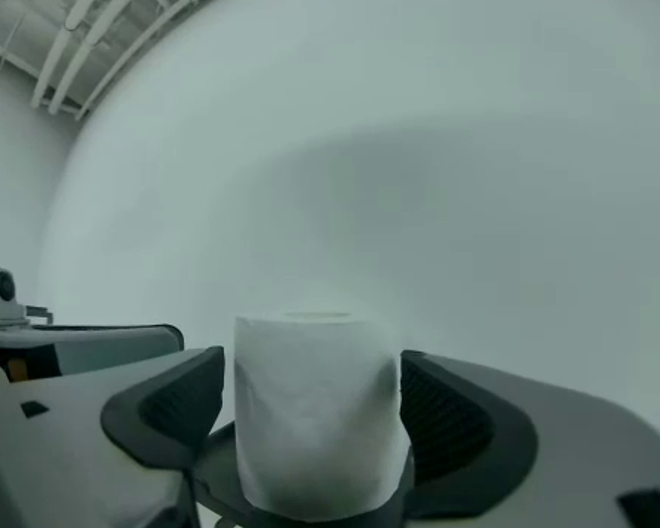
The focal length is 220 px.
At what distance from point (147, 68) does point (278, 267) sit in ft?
3.526

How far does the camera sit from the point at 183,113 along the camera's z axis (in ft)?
0.983

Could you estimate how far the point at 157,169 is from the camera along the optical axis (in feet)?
0.943

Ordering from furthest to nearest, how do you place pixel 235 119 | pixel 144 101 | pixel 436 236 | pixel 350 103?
1. pixel 144 101
2. pixel 235 119
3. pixel 350 103
4. pixel 436 236

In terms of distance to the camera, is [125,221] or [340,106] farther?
[125,221]

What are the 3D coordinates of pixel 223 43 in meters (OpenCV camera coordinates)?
(-0.229, -0.483, 0.321)

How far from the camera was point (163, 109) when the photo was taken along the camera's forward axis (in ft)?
1.117

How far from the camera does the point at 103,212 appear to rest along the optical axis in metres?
0.345

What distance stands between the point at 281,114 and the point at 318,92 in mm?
51

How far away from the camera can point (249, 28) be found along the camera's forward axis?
0.987 ft

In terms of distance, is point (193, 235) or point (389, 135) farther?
point (193, 235)

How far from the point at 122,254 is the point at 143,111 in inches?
17.12

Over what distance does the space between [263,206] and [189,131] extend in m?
0.234

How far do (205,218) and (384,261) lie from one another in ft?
0.643

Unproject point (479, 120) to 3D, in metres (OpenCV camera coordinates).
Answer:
(0.137, -0.122, 0.157)

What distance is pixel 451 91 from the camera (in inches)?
6.59

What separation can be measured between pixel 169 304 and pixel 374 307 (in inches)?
8.84

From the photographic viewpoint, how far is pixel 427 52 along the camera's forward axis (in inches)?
7.02

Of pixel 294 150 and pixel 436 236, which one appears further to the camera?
pixel 294 150

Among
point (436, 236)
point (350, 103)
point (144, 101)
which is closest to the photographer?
point (436, 236)

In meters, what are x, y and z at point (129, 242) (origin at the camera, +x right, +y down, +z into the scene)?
(-0.317, -0.025, 0.277)

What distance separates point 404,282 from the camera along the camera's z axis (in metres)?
0.159

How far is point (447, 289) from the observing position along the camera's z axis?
0.492 feet
